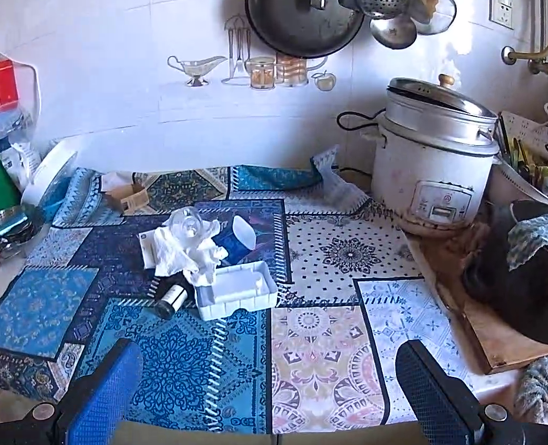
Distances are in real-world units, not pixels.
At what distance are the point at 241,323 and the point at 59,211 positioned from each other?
530mm

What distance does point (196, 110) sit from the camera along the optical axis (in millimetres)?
691

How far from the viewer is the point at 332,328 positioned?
409 millimetres

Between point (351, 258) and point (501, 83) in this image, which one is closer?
point (351, 258)

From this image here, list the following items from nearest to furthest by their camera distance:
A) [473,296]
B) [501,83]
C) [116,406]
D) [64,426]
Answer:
1. [64,426]
2. [116,406]
3. [473,296]
4. [501,83]

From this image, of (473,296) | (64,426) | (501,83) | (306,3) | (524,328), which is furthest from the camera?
(501,83)

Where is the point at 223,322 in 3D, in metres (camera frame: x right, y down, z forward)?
(-0.068, 0.133, 0.418)

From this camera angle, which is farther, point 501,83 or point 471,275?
point 501,83

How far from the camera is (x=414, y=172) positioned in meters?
0.52

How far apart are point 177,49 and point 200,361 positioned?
616mm

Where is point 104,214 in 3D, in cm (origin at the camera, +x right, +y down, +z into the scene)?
(-38.7, -2.6, 67.7)

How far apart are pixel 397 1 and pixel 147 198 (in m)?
0.68

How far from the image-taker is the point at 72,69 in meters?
0.61

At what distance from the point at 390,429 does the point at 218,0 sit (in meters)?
0.84

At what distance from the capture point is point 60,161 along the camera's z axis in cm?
60.3

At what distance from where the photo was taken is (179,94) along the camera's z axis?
669mm

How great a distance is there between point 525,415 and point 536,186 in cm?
44.5

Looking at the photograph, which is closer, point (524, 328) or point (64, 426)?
point (64, 426)

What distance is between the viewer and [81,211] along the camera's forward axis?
2.210 feet

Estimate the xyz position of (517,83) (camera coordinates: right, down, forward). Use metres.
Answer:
(0.633, -0.385, 0.619)

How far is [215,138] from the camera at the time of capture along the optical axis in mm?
725

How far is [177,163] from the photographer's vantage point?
2.468 feet

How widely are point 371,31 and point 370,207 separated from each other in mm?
358
